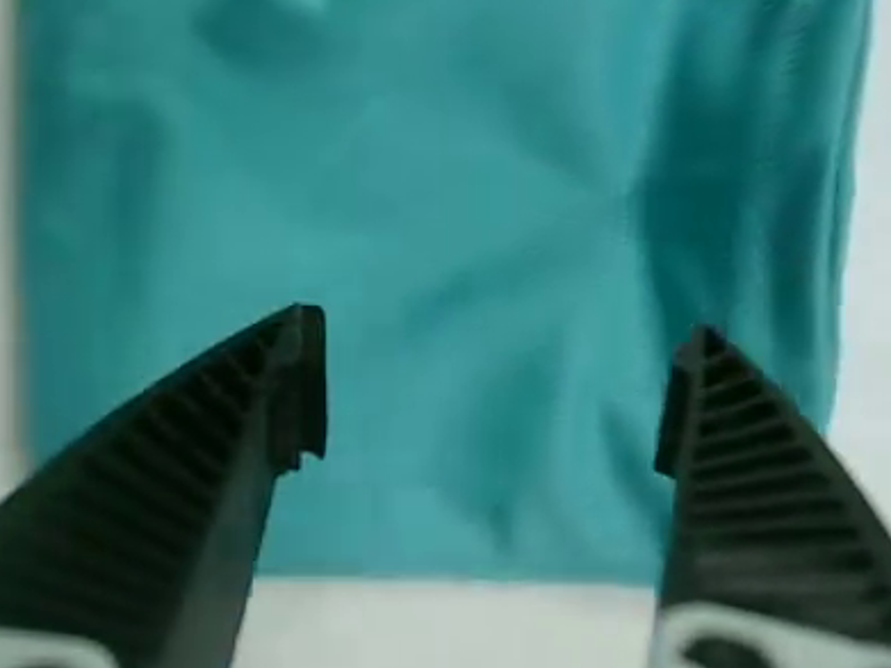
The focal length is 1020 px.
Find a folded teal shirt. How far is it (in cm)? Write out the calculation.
Location: (409, 106)
Edges: (17, 224), (846, 224)
Span in the image = 846 − 17 = 829 px
Actual span ≈ 16.2 cm
Depth = focal length × actual span / span in the image = 1020 × 16.2 / 829 = 19.9 cm
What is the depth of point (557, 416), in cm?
20.7
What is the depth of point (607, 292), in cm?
20.8
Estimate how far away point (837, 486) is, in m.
0.096
